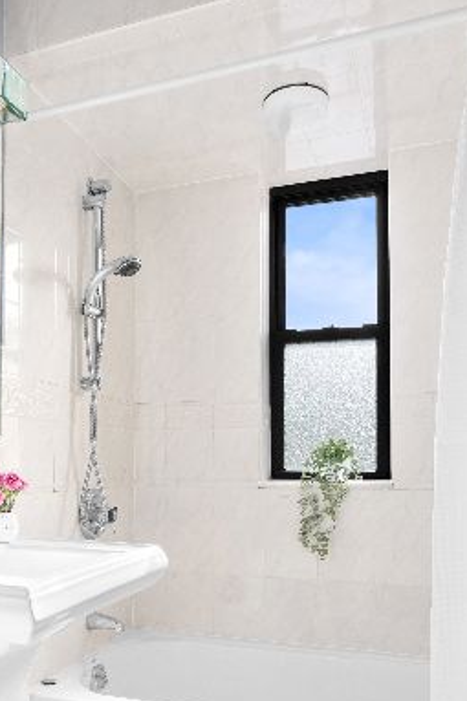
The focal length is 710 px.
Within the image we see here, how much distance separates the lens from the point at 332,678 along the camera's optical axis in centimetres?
248

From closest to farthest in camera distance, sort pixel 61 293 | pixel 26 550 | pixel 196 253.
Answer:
pixel 26 550, pixel 61 293, pixel 196 253

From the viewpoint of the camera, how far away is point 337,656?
8.22 feet

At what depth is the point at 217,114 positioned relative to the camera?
8.44ft

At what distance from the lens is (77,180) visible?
266 cm

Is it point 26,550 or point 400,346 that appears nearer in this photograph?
point 26,550

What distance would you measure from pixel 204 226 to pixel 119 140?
51 centimetres

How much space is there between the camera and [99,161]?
9.35ft

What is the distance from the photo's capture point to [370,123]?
2635 millimetres

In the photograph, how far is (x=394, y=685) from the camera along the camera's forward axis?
7.91 feet

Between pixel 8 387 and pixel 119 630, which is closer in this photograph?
pixel 8 387

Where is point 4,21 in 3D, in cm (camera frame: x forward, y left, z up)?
(218, 67, 93)

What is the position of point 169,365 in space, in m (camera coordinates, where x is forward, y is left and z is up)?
(3.00, 0.27, -0.07)

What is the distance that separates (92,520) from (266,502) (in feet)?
2.36

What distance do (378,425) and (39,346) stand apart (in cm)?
136

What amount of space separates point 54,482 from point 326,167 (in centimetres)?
163

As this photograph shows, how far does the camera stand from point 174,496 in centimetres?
288

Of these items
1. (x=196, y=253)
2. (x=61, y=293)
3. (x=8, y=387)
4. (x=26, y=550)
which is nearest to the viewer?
(x=26, y=550)

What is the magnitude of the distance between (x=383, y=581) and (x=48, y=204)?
178 centimetres

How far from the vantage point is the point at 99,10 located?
2.07m

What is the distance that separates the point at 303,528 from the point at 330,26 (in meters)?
1.64

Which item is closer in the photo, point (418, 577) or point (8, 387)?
point (8, 387)

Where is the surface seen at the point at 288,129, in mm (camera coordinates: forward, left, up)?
(2566, -177, 727)
